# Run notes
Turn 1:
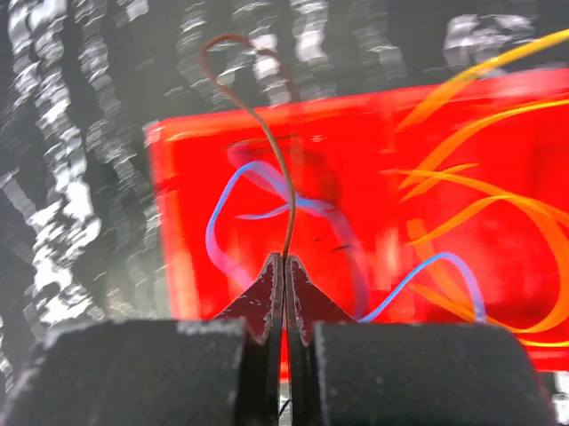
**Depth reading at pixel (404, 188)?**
approximately 0.248 m

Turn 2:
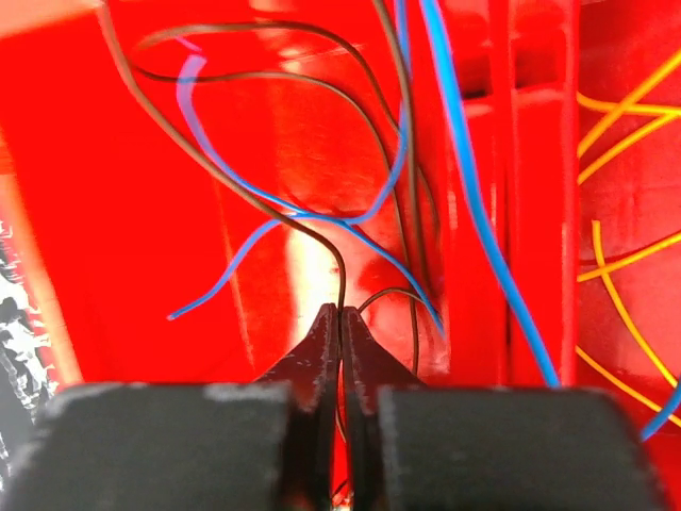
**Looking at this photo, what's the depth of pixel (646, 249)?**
approximately 0.128 m

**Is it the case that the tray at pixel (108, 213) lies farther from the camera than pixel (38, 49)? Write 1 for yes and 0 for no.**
1

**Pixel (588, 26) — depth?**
approximately 0.117 m

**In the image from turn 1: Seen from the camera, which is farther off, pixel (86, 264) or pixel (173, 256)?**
pixel (86, 264)

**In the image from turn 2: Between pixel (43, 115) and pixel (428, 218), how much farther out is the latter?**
approximately 0.043 m

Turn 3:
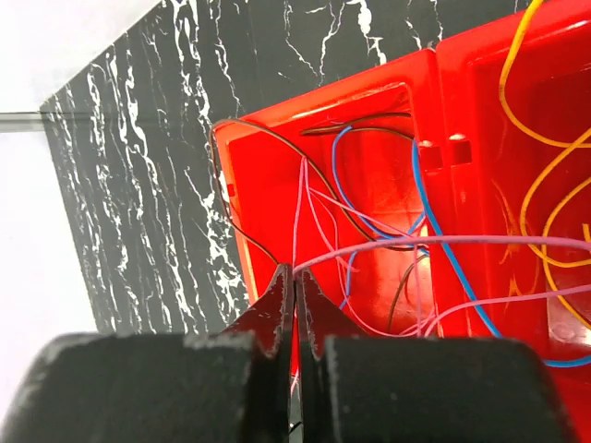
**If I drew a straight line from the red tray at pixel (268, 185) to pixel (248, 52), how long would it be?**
approximately 0.129 m

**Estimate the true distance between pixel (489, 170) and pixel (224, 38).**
approximately 0.248 m

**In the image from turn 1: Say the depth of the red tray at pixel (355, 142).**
approximately 0.248 m

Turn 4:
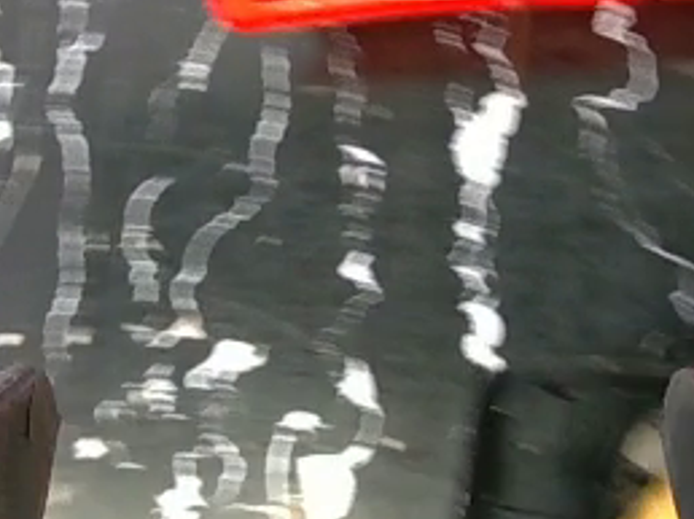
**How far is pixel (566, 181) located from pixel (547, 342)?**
approximately 0.046 m

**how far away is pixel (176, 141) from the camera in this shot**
approximately 0.342 m

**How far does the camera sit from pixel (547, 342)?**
approximately 0.289 m

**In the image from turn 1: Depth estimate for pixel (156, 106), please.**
approximately 0.265 m

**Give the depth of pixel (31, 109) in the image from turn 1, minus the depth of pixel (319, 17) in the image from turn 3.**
0.051 m

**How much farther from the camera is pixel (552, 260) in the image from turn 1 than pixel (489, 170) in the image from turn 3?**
0.126 m

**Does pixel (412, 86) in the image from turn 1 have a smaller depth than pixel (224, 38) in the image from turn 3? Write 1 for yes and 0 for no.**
1

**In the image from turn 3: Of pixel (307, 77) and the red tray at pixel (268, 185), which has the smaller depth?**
the red tray at pixel (268, 185)

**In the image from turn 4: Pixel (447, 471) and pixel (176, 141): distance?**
approximately 0.137 m

